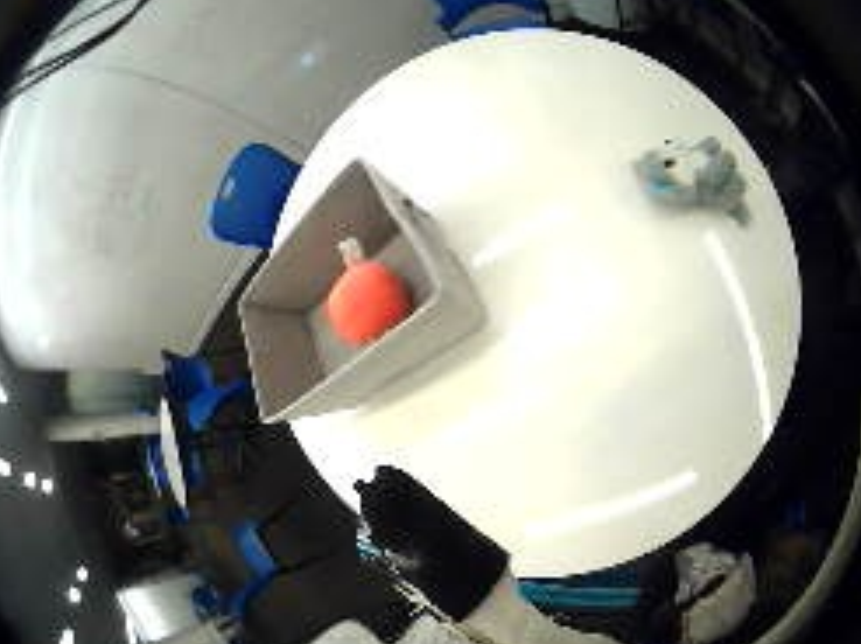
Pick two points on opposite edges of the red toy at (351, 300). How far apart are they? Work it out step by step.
True size ~ 10.6 cm
Edges: (330, 322), (385, 267)
Apparent size = sqrt((385 - 330)**2 + (322 - 267)**2) = 78 px
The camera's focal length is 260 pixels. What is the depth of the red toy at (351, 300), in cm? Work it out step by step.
Distance = focal length * true size / apparent size = 260 * 10.6 / 78 = 35.3 cm
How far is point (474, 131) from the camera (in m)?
0.359
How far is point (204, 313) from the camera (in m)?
2.712
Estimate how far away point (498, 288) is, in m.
0.343
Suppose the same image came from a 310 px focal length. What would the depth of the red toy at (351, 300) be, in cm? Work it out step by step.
Distance = focal length * true size / apparent size = 310 * 10.6 / 78 = 42.1 cm
